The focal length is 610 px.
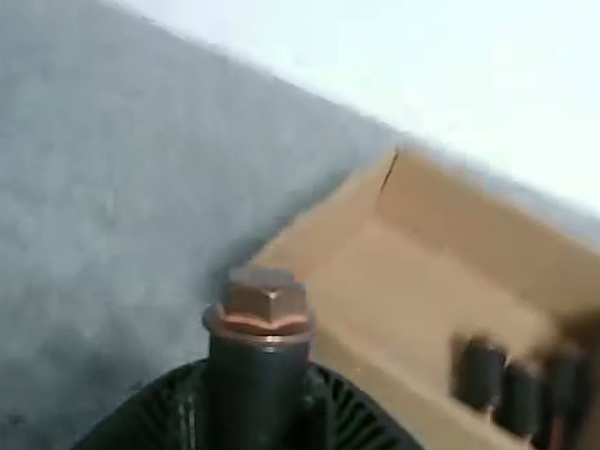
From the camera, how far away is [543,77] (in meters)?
0.421

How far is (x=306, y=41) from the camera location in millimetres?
477

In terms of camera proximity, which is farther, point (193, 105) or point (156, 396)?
point (193, 105)

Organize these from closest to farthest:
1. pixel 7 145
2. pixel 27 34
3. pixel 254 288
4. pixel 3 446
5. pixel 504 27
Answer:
pixel 254 288 → pixel 3 446 → pixel 7 145 → pixel 504 27 → pixel 27 34

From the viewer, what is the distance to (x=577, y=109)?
421mm

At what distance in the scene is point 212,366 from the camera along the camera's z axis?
0.109 metres

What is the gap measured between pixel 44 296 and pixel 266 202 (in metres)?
0.142

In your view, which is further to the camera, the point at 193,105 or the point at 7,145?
the point at 193,105

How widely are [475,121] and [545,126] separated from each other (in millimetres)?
47

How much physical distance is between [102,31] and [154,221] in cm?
22.9

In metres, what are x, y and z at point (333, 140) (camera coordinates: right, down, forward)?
(0.024, -0.061, 0.445)

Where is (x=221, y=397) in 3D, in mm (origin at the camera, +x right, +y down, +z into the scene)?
(-14, 31, 108)

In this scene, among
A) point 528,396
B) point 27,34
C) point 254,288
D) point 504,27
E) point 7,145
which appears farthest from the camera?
point 27,34

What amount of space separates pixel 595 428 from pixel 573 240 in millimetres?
102

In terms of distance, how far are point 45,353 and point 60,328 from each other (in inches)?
0.55

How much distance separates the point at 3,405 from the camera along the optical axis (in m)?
0.227

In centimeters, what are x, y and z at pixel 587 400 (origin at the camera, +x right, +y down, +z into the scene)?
(13.4, 8.2, 28.4)

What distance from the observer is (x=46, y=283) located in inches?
10.91

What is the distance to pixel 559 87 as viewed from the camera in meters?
0.420

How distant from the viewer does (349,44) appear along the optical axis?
464 mm

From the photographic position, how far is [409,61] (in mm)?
452

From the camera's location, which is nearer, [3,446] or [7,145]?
[3,446]

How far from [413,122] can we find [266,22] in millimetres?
137
